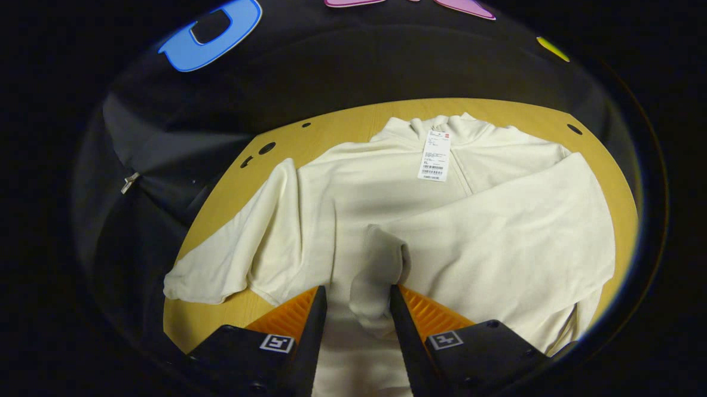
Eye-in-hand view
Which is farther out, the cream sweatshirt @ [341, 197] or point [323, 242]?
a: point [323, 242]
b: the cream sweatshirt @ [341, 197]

b: the cream sweatshirt @ [341, 197]

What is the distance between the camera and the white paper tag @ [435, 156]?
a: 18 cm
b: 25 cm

b: 25 cm

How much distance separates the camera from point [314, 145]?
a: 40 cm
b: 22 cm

a: 40 cm

